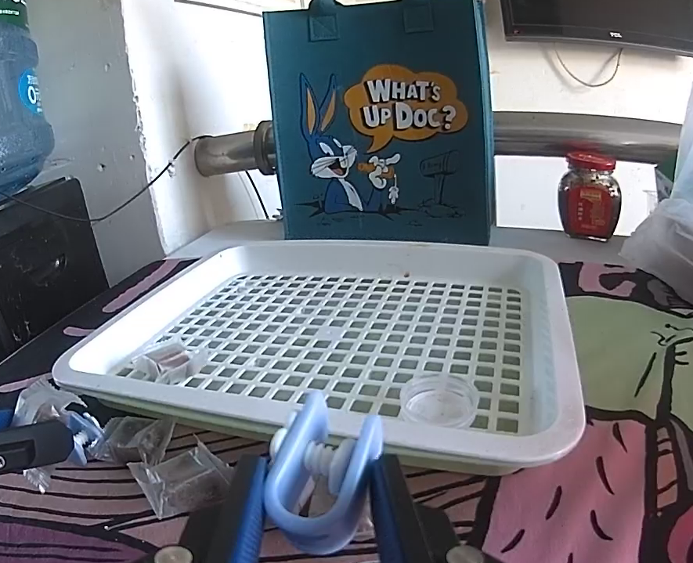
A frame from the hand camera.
Can you tell if pixel x=36, y=23 is more than 30 cm away from the camera? (Y/N) Y
From where this photo was taken, how far away is pixel x=322, y=177 (centimetres)? Roughly is fine. 57 cm
Report the depth value at pixel x=271, y=149. Answer in centimetres. Roughly is fine. 65 cm
Which is at a greater distance from the camera, pixel x=306, y=264 or pixel x=241, y=99? pixel x=241, y=99
